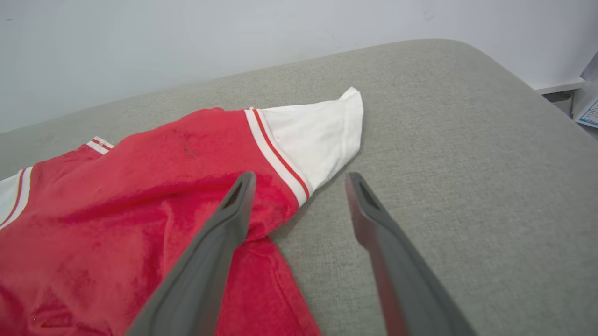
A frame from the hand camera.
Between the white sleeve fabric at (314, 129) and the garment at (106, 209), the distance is 19.1 cm.
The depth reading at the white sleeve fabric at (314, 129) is 21.2 cm.
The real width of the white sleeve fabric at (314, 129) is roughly 7.6 cm.
